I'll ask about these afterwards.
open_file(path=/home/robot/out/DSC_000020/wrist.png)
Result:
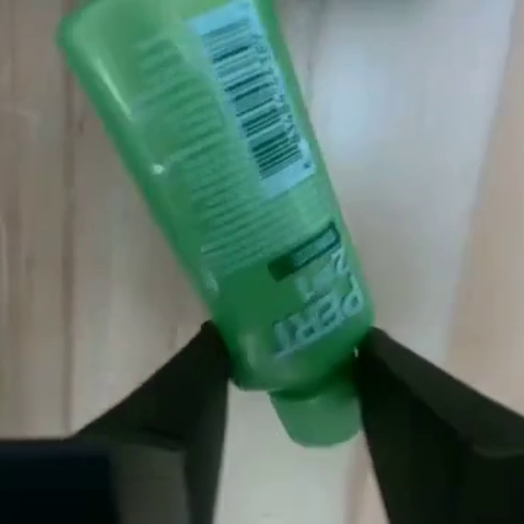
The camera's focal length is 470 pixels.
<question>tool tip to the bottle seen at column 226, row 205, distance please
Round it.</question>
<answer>Around 0.04 m to the bottle seen at column 226, row 205.</answer>
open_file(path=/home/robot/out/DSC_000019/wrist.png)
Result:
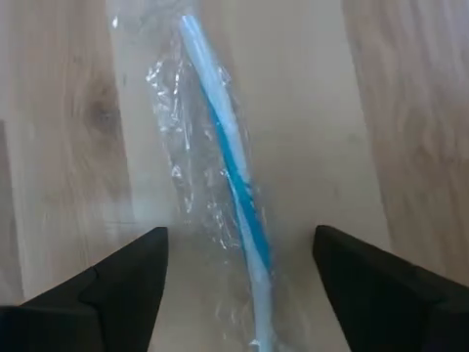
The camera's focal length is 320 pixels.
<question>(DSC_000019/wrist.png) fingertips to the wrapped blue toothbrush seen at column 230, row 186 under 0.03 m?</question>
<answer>Yes</answer>
